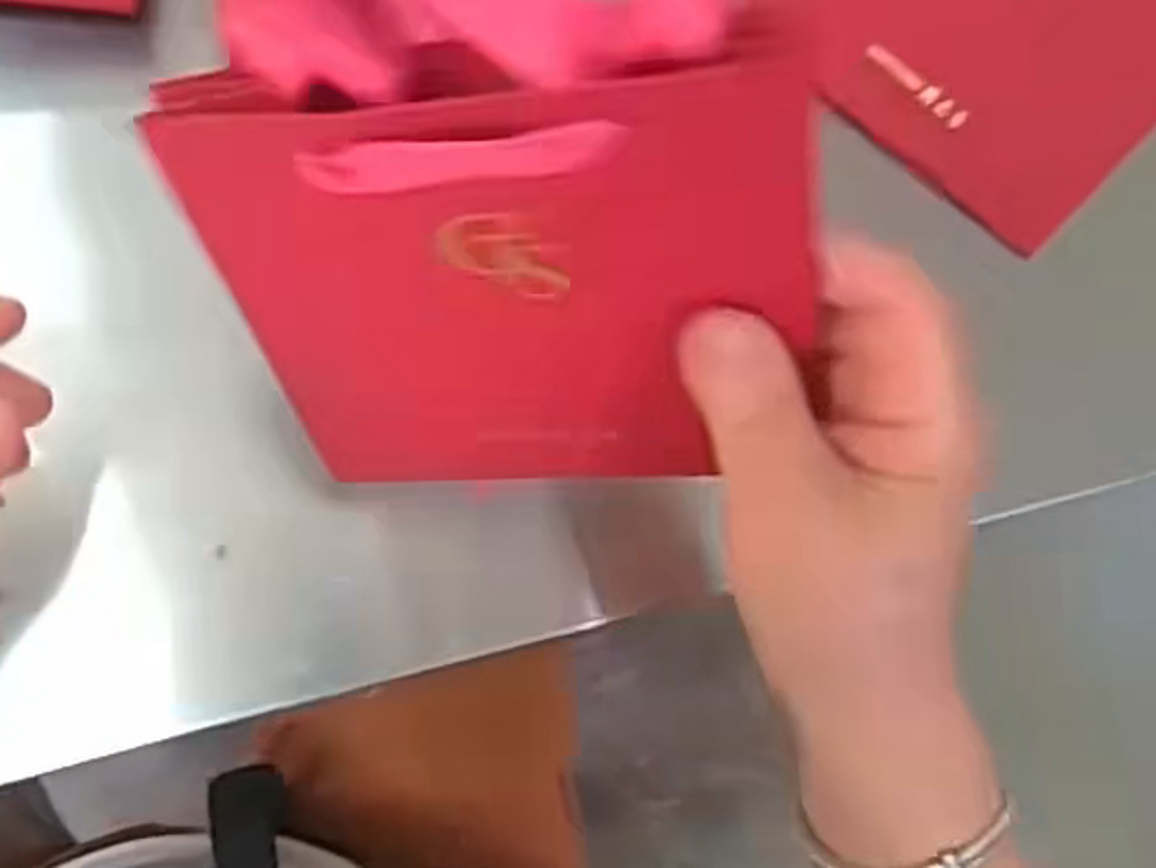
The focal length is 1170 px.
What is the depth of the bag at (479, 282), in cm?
28.4
